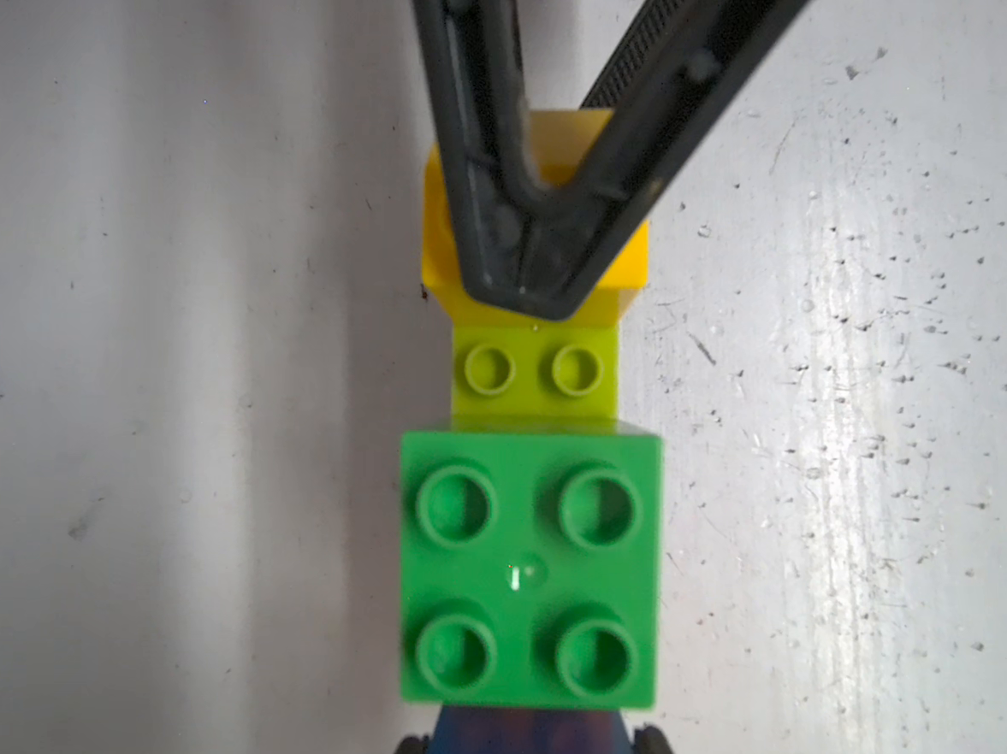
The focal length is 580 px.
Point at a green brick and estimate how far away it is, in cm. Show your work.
Location: (533, 501)
Edge pixels: (401, 563), (658, 563)
Size in the image = 658 - 401 = 257 px
Actual size ~ 3.5 cm
Depth = focal length * actual size / size in the image = 580 * 3.5 / 257 = 7.9 cm
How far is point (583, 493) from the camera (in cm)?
7.7
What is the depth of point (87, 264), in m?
0.173
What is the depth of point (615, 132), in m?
0.065
